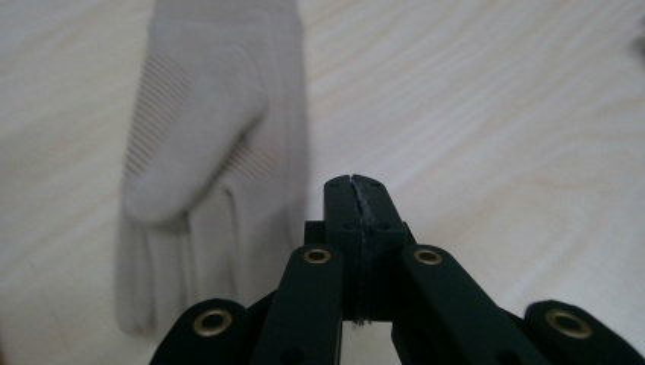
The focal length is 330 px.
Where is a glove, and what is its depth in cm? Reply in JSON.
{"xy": [212, 225], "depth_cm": 14.3}
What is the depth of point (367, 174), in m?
0.158
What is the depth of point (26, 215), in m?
0.153
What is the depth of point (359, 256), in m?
0.079
